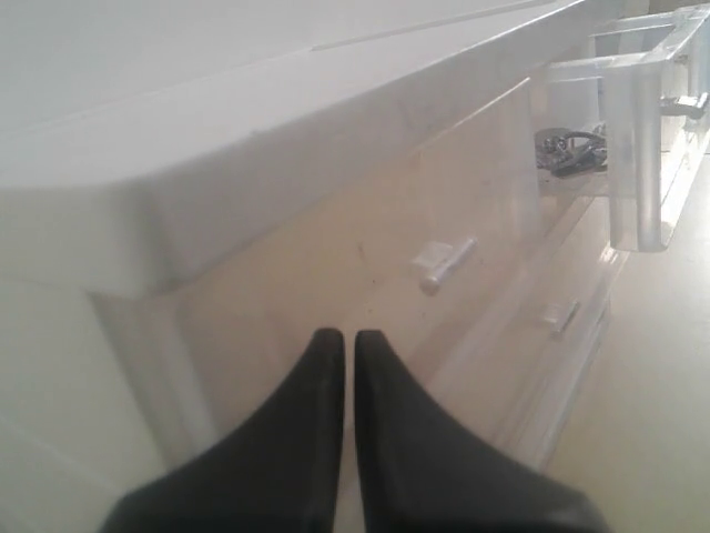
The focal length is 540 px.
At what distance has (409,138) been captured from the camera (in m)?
0.14

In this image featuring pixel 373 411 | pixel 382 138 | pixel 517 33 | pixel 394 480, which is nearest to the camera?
pixel 394 480

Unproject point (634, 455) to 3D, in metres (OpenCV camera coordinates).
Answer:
(0.156, 0.118, 0.305)

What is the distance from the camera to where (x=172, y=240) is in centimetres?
8.7

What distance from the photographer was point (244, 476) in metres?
0.06

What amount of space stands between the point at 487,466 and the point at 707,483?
0.945 ft

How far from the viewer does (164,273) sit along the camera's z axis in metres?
0.09

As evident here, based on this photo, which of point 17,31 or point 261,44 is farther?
point 261,44

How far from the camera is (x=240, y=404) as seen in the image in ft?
0.37

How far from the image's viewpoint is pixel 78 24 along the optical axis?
1.021 feet

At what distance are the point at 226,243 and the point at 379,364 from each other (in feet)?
0.11

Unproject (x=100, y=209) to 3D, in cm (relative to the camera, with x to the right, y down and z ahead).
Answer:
(-3.8, -0.5, 8.3)

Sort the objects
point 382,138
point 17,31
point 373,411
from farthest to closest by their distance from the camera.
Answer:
point 17,31
point 382,138
point 373,411

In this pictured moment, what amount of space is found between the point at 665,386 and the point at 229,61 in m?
0.37

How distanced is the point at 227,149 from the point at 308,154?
0.067 ft

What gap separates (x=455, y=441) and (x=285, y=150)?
6.1cm

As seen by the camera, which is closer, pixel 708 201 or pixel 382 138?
pixel 382 138

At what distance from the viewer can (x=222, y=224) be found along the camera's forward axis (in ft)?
0.31

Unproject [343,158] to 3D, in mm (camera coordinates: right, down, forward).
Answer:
(-2, -18, 119)

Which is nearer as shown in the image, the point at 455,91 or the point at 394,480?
the point at 394,480

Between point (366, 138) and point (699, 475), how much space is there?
0.28 m

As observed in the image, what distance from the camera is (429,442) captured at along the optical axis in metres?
0.07

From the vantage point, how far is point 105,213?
0.08 meters
